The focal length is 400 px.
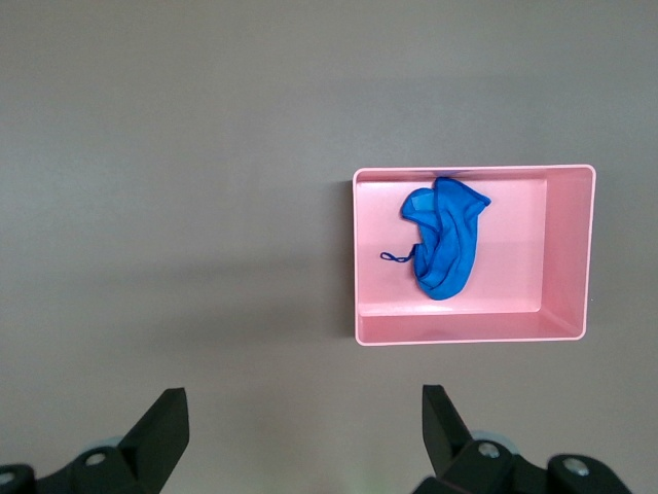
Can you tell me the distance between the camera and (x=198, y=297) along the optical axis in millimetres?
644

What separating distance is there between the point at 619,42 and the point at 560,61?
0.09m

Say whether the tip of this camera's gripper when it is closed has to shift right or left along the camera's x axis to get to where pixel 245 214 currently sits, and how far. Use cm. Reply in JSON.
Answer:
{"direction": "left", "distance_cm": 12.5}

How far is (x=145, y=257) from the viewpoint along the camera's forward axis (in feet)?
2.08

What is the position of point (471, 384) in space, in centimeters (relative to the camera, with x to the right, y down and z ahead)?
(23.5, 22.8, 66.6)

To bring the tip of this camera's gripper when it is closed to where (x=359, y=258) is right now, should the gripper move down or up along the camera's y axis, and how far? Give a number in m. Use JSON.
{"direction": "up", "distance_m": 0.044}

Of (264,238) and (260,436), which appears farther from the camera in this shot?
(260,436)

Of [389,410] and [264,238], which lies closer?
[264,238]

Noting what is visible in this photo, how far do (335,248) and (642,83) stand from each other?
1.738ft

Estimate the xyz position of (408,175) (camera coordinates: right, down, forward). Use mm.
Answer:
(114, -108, 588)

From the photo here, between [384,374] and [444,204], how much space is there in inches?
11.62

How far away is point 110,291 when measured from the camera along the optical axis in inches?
25.30

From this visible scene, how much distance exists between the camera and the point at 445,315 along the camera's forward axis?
650mm

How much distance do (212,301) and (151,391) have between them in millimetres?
192

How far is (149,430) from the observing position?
0.391 ft

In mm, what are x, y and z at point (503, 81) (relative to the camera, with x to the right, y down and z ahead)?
(261, -253, 599)

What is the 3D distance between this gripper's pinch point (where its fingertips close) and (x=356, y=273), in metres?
0.41

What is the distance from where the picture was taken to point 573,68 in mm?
597

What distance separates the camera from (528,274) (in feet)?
2.10

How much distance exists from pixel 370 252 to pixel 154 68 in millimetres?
433

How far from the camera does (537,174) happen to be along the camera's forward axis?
60.2 cm

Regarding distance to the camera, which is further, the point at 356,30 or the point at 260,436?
the point at 260,436

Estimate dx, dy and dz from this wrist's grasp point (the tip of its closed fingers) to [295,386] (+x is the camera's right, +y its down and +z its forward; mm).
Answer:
(-49, 171, 502)

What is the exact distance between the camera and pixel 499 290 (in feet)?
2.12

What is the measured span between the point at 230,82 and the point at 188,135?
0.10 meters
